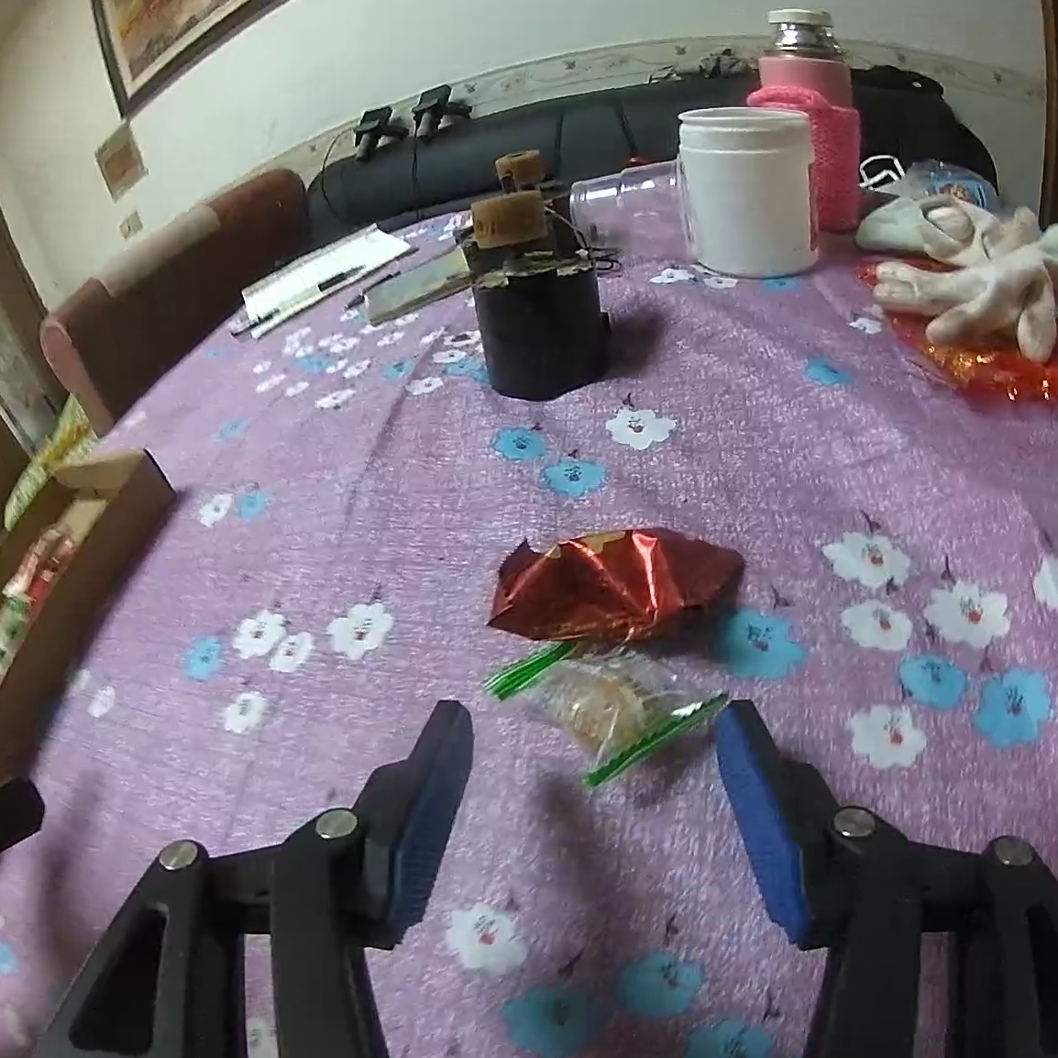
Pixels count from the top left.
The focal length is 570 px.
Question: Planning a pinch grasp: is the red foil packet @ (607, 587) narrower than the 5 centimeters finger gap?
Answer: Yes

Question: Could you tell me how far apart the red foil packet @ (607, 587) and the pink bottle @ (836, 181) really are? Round it.
Answer: 37 centimeters

Question: distance from camera to the pink bottle? Round it.
Answer: 31 centimeters

Question: Could you estimate how far the red foil packet @ (607, 587) is from the camera? Round it.
Answer: 14 centimeters

